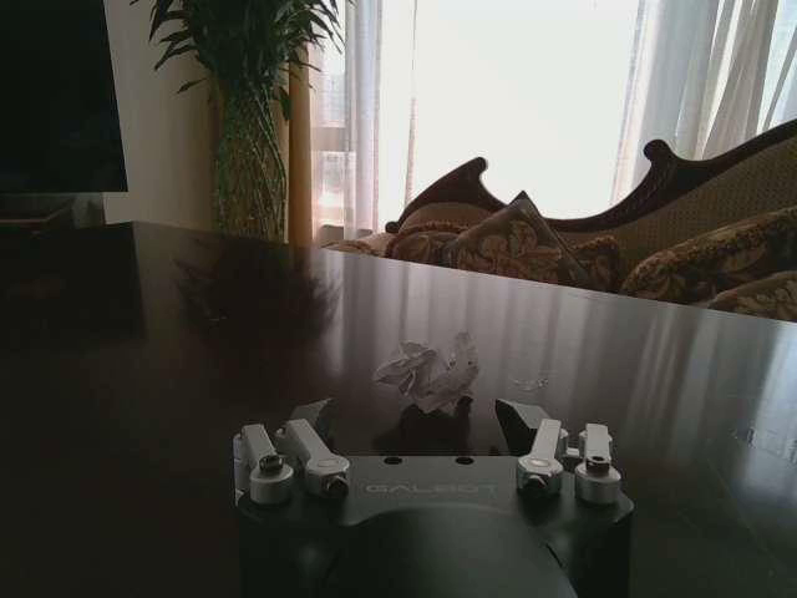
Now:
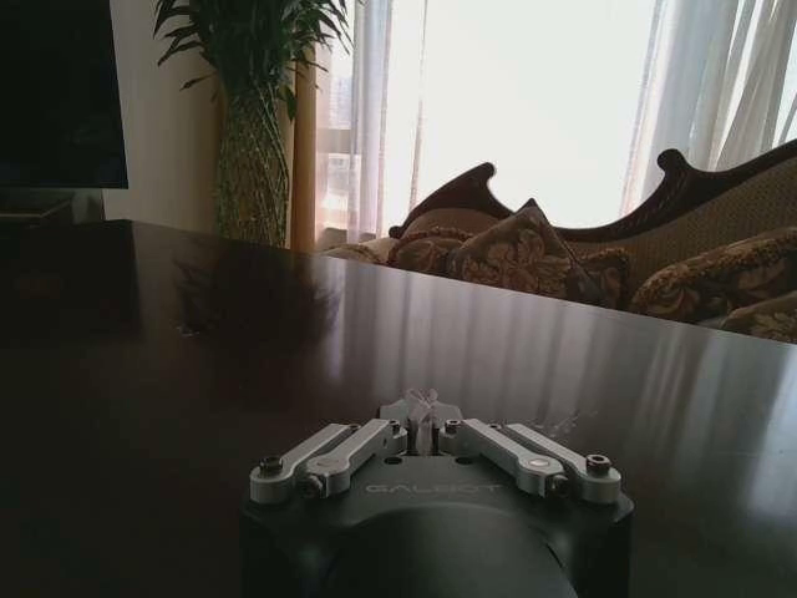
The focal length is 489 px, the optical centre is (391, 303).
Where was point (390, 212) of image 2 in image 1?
[385, 208]
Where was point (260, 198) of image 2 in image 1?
[258, 198]
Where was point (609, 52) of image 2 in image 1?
[596, 46]
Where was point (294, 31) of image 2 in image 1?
[287, 32]
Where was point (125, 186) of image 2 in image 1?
[124, 189]
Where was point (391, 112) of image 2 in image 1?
[384, 110]
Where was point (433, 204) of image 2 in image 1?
[428, 199]
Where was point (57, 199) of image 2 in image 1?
[58, 204]
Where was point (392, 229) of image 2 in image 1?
[389, 225]
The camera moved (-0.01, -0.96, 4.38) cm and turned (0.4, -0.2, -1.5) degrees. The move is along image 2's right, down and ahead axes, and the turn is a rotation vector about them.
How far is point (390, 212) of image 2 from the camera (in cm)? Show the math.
Match in image 1: (385, 208)
Lens distortion: small
With the camera's turn undone = (385, 208) rotated by (-0.4, 0.2, 1.5) degrees = (389, 211)
Parallax in x = 389 - 390 = -1 px, too small to triangulate
Depth by eye ≈ 247.5 cm
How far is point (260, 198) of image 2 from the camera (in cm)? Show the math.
Match in image 1: (258, 198)
Lens distortion: small
With the camera's turn undone = (258, 198) rotated by (-0.4, 0.2, 1.5) degrees = (263, 198)
Parallax in x = 263 - 260 = 3 px, too small to triangulate
Depth by eye ≈ 195.9 cm
